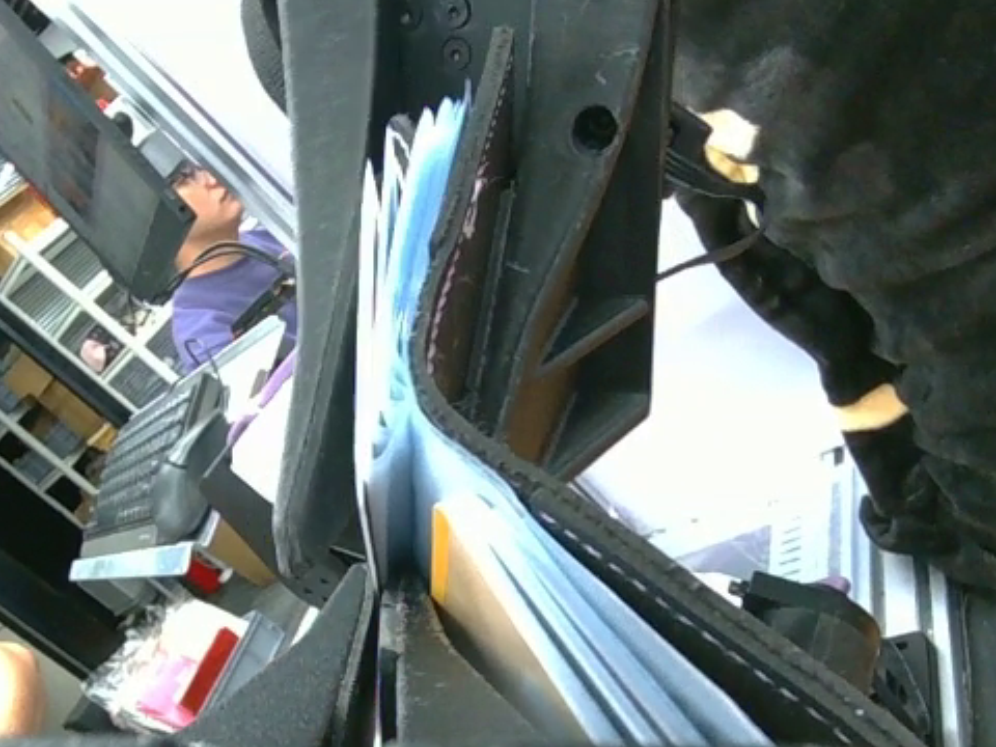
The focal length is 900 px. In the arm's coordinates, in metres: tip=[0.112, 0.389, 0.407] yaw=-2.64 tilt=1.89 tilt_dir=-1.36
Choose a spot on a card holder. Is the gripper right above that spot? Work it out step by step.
Card holder: at (453, 353)
Going straight down, the gripper lands at: (387, 588)
Error right in the picture: about 0.032 m
Error up in the picture: about 0.009 m
Picture right, in the arm's axes = (cos(yaw), sin(yaw)) = (cos(-2.64), sin(-2.64)) = (-0.877, -0.481)
Picture up, in the arm's axes = (-sin(yaw), cos(yaw)) = (0.481, -0.877)
Move = error right * picture right + error up * picture up = 0.032 * (-0.877, -0.481) + 0.009 * (0.481, -0.877) = (-0.024, -0.023) m
Target = tip + move = (0.112, 0.389) + (-0.024, -0.023) = (0.088, 0.366) m
Distance to move = sqrt((-0.024)^2 + (-0.023)^2) = 0.033 m
Lined up (within 0.02 m)? 0.033 >= 0.02, so no
